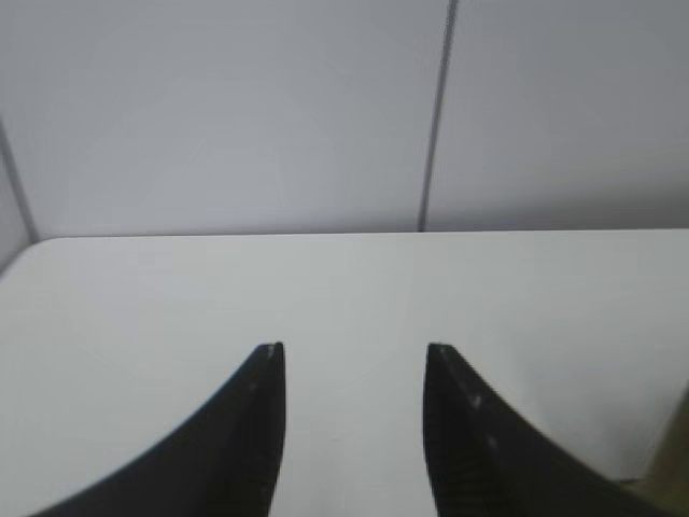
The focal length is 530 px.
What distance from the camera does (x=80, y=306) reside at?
440mm

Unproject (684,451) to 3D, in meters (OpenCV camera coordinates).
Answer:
(0.157, 0.098, 0.247)

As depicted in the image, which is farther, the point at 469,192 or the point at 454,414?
the point at 469,192

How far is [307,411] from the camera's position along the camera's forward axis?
1.146ft

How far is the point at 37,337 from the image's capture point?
0.41 metres

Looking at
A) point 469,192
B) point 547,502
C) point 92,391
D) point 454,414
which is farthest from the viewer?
point 469,192

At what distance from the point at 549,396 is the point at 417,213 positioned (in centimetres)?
25.4

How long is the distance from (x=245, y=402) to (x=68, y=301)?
417 mm

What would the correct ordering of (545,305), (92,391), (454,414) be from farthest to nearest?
(545,305) > (92,391) > (454,414)

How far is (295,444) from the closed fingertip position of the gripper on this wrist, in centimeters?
23.1

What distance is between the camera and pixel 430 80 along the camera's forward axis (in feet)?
1.61

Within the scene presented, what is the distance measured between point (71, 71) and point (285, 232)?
0.25m

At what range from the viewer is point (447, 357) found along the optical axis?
10.8 centimetres

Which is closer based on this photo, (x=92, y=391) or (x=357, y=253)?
(x=92, y=391)

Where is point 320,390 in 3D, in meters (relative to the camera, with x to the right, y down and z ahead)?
(-0.017, 0.103, 0.365)

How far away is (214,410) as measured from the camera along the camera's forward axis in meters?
0.09

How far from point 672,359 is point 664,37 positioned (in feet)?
0.93

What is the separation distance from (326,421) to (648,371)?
231 millimetres

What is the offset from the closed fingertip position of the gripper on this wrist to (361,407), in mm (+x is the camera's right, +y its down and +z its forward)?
(9, 79, 232)

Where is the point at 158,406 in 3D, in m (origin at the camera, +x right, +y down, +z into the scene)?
(-0.123, 0.110, 0.354)

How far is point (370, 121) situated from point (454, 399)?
17.39 inches

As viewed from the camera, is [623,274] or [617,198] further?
[617,198]

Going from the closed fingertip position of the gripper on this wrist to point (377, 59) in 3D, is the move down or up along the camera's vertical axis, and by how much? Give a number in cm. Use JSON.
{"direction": "up", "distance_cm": 19.5}

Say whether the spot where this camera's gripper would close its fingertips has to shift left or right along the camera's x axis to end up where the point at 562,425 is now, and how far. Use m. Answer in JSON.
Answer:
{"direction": "right", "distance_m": 0.137}

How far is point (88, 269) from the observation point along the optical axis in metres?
0.48

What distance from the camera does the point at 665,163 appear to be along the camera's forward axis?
541 millimetres

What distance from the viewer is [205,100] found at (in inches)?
19.41
